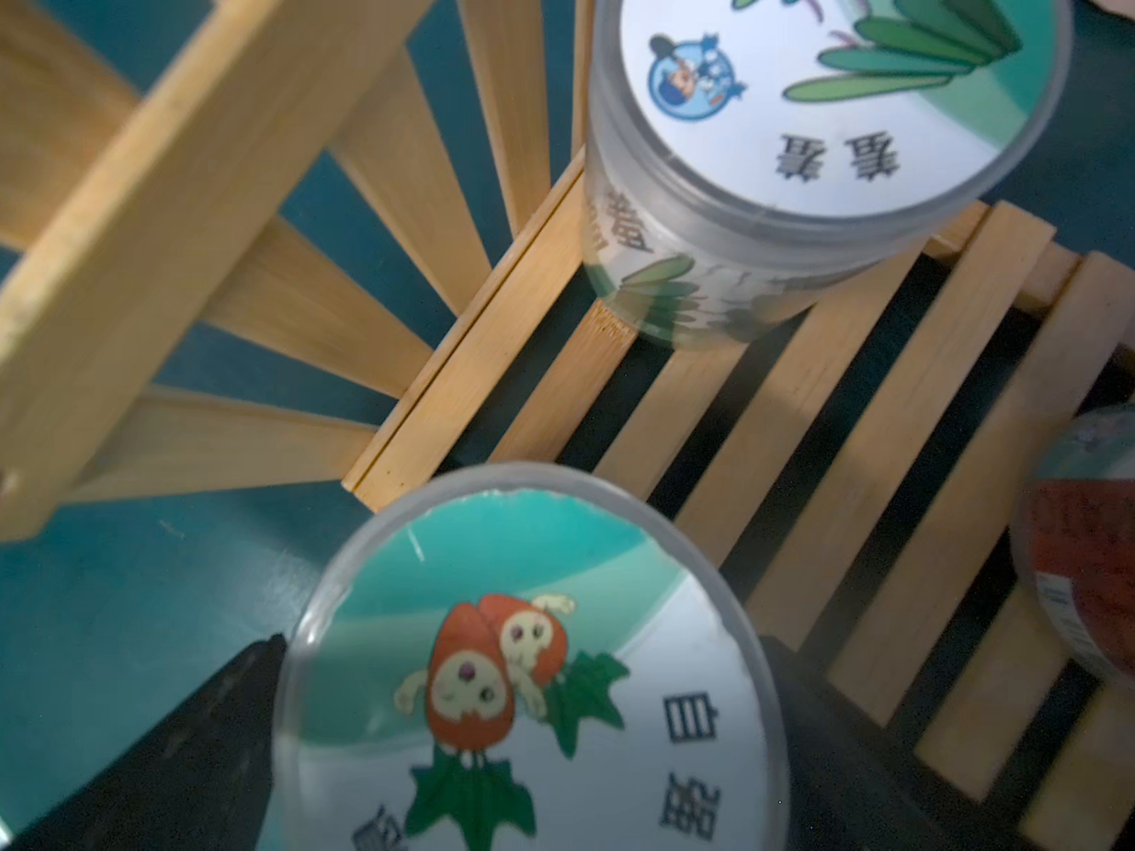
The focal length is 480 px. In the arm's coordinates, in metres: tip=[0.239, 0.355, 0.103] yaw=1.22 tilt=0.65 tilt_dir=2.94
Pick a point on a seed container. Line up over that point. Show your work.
Seed container: at (530, 662)
Going straight down, the gripper lands at: (507, 672)
Error right in the picture ~ 0.006 m
Error up in the picture ~ 0.010 m
Picture right, in the arm's axes = (cos(yaw), sin(yaw)) = (cos(1.22), sin(1.22)) = (0.344, 0.939)
Picture up, in the arm's axes = (-sin(yaw), cos(yaw)) = (-0.939, 0.344)
Move = error right * picture right + error up * picture up = 0.006 * (0.344, 0.939) + 0.010 * (-0.939, 0.344) = (-0.007, 0.009) m
Target = tip + move = (0.239, 0.355) + (-0.007, 0.009) = (0.232, 0.364) m
Distance to move = sqrt((-0.007)**2 + 0.009**2) = 0.011 m
Lined up before moving (within 0.02 m)? 0.011 < 0.02, so yes
